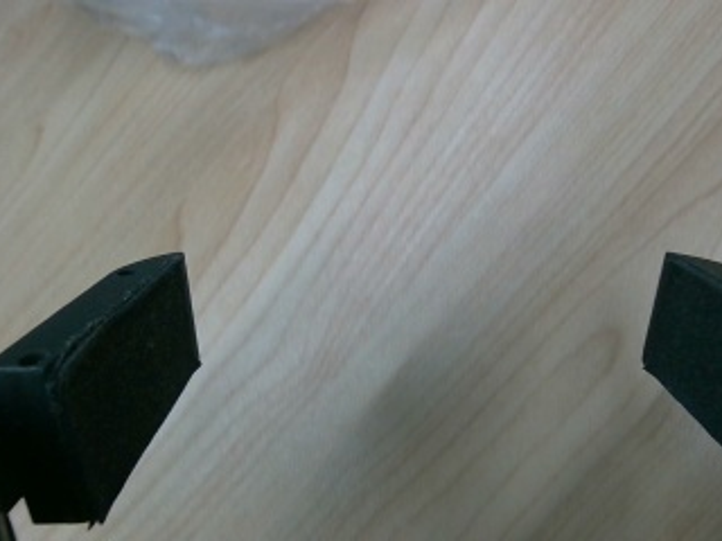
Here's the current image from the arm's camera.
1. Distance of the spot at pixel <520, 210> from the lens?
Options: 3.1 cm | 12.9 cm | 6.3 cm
12.9 cm
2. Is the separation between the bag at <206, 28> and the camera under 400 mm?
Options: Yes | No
Yes
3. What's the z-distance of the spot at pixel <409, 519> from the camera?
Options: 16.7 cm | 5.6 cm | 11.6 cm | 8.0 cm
11.6 cm
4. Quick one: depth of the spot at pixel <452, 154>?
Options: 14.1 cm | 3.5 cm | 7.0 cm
14.1 cm
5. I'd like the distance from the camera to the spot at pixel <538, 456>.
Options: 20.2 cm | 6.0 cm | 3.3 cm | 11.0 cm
11.0 cm
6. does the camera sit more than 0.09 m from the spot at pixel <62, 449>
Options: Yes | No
No
